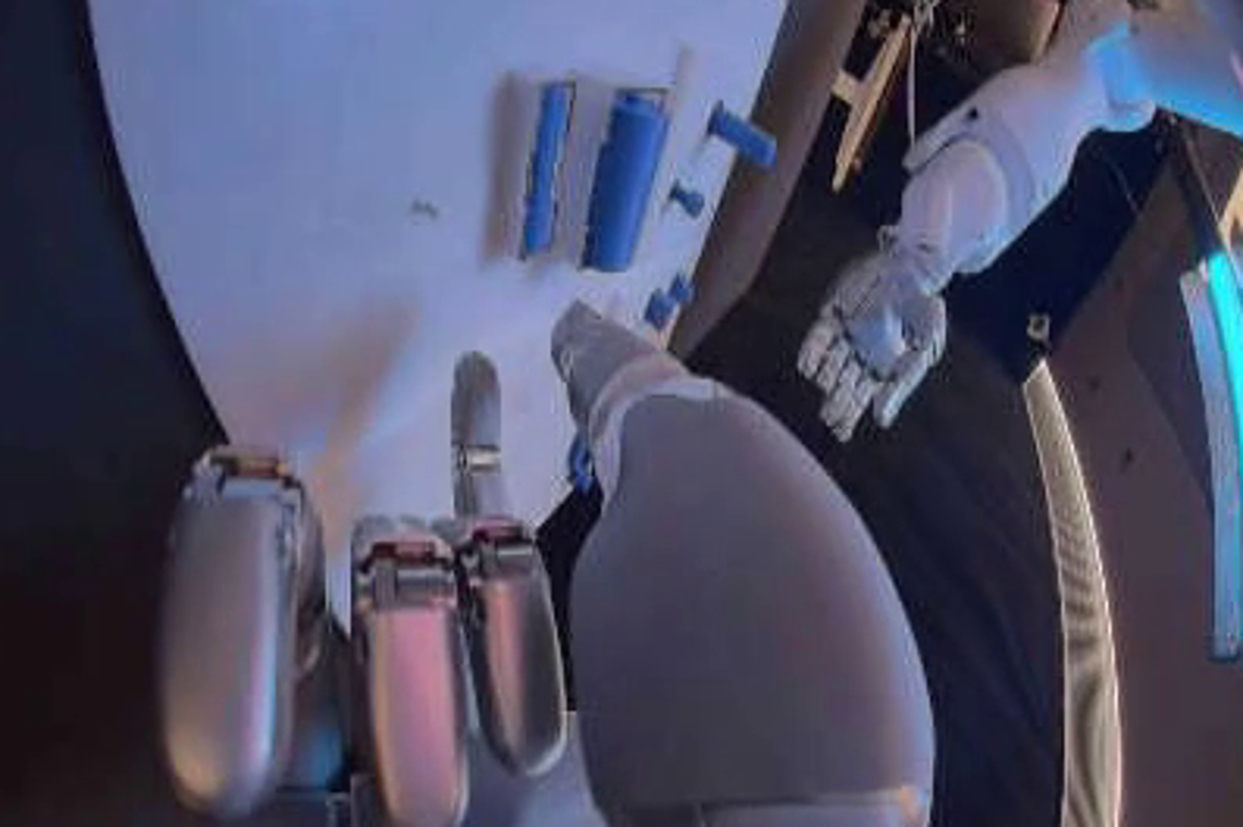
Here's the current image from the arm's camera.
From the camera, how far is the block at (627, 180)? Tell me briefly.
The estimated depth of the block at (627, 180) from the camera is 15.8 cm.
